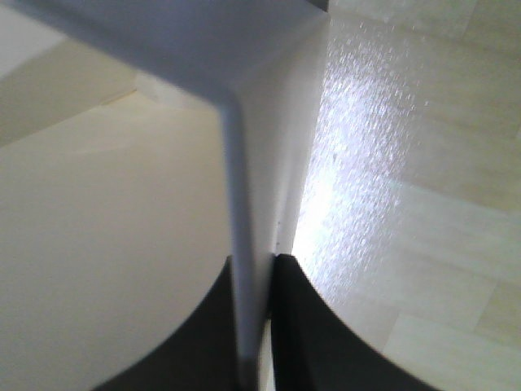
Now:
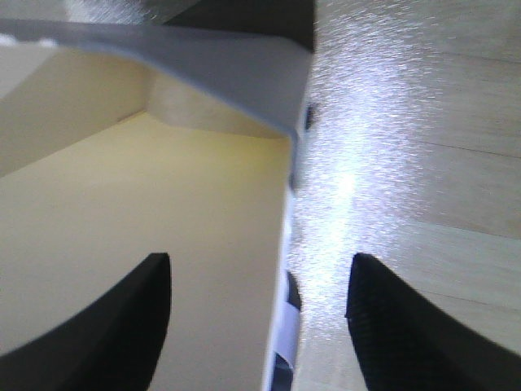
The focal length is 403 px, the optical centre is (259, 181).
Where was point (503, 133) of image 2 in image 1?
[462, 105]
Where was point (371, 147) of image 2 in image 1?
[353, 108]
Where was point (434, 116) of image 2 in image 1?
[407, 85]
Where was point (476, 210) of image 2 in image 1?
[436, 172]
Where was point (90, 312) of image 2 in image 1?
on the gripper
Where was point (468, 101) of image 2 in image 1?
[436, 75]
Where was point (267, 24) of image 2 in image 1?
out of view
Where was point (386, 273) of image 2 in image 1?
on the gripper
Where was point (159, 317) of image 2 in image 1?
on the gripper
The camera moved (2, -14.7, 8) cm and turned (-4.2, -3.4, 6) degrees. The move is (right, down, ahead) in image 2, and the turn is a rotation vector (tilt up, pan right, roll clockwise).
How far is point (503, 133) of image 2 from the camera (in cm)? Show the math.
In image 1: (462, 105)
Lens distortion: small
With the camera's turn undone = (462, 105) rotated by (4.2, 3.4, -6) degrees = (486, 48)
Disparity in y = 48 − 133 = -85 px
Pixels from centre = 48 − 181 = -133 px
Depth = (focal length × move down − pixels from centre × move ahead) / disparity = (403 × (-14.7) − (-133) × 8) / (-85) = (-5924.1 − (-1064)) / (-85) = -4860.1 / (-85) = 57.2 cm
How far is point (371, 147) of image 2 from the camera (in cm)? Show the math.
In image 1: (353, 108)
Lens distortion: small
With the camera's turn undone = (353, 108) rotated by (4.2, 3.4, -6) degrees = (370, 65)
Disparity in y = 65 − 147 = -82 px
Pixels from centre = 65 − 181 = -116 px
Depth = (focal length × move down − pixels from centre × move ahead) / disparity = (403 × (-14.7) − (-116) × 8) / (-82) = (-5924.1 − (-928)) / (-82) = -4996.1 / (-82) = 60.9 cm
